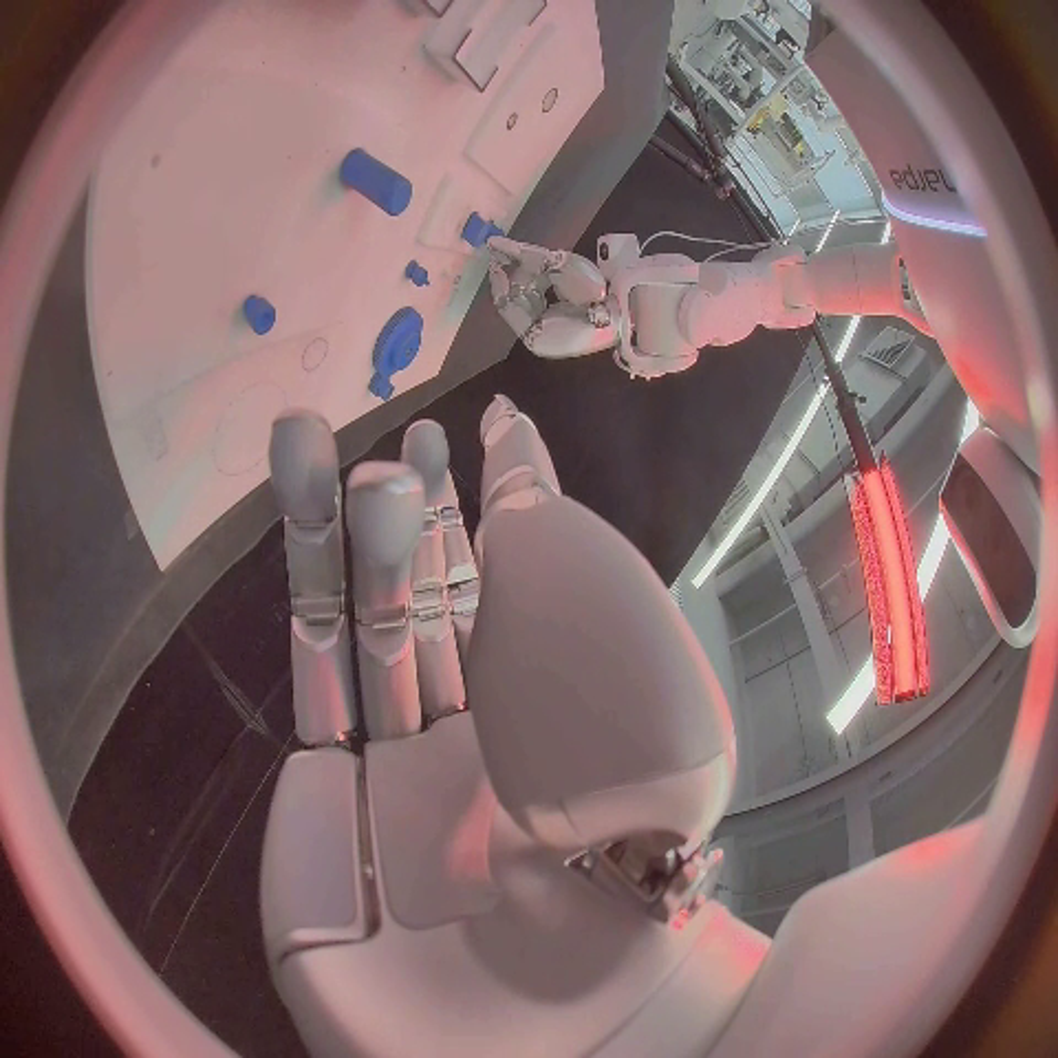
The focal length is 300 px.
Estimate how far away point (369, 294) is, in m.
0.181
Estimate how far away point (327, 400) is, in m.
0.215
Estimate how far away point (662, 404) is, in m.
0.998
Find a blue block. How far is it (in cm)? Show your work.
Pixel: (397, 342)
Edges: (369, 389), (416, 314)
Size in pixels = √((416 − 369)² + (389 − 314)²) = 89 px
Actual size ≈ 7.6 cm
Depth = focal length × actual size ÷ size in pixels = 300 × 7.6 ÷ 89 = 25.6 cm
